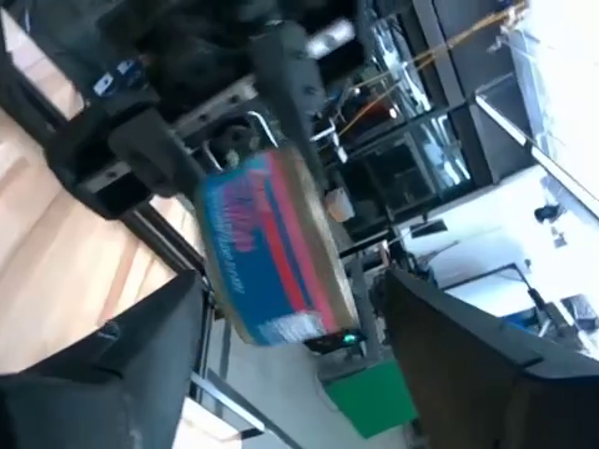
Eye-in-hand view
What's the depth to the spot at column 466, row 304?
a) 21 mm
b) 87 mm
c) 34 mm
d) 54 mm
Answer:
b
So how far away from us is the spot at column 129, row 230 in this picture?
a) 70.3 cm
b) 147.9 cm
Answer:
a
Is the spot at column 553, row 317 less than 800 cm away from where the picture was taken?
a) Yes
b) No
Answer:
a
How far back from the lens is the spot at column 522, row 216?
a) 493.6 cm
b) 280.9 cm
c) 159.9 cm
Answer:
a
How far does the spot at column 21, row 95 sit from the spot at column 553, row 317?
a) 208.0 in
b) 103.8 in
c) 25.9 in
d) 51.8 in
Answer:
a
